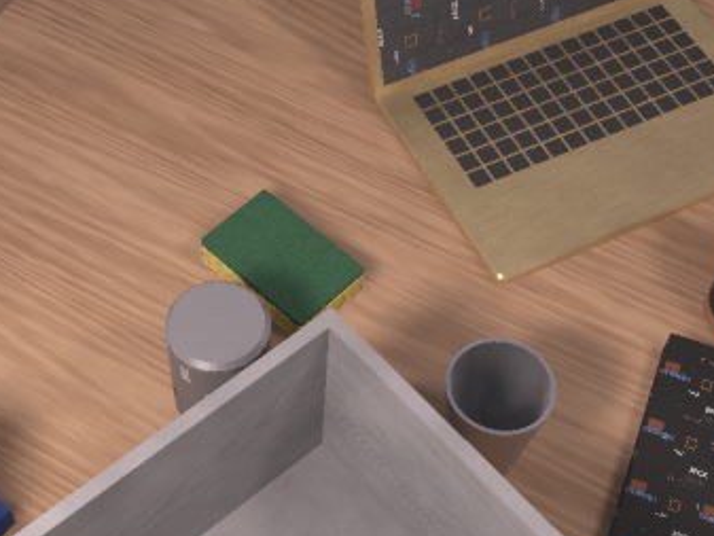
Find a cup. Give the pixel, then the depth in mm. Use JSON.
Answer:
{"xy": [498, 397], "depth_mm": 940}

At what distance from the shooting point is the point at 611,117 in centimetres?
112.6

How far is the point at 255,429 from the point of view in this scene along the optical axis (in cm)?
83.6

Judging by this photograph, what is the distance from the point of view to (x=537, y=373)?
0.90 meters

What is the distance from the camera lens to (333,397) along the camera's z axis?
0.87m

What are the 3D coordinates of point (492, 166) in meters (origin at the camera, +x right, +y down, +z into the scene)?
(0.114, -0.086, 1.089)

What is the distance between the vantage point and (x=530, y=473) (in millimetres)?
945

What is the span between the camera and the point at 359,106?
1.14m

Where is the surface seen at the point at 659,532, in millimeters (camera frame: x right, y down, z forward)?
(211, 185, 895)

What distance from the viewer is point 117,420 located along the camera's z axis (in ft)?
3.12

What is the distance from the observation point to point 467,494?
30.91 inches
